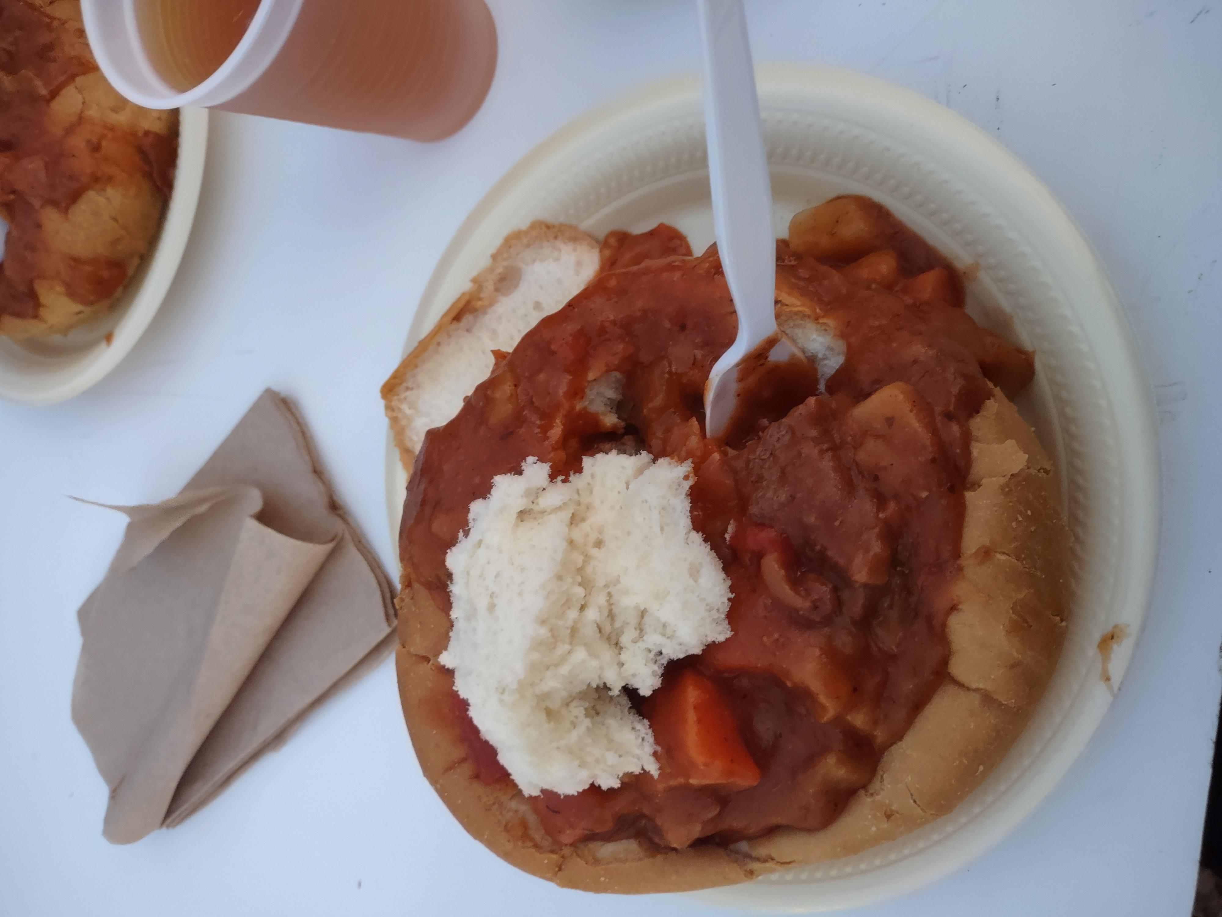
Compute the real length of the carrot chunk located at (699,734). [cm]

3.1 cm

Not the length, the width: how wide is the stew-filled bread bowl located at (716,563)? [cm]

17.2 cm

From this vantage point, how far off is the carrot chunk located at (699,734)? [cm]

25.1 cm

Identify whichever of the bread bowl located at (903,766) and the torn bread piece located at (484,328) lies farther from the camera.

the torn bread piece

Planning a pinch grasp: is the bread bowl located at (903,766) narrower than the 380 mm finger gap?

yes

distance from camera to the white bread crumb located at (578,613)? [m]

0.259 m

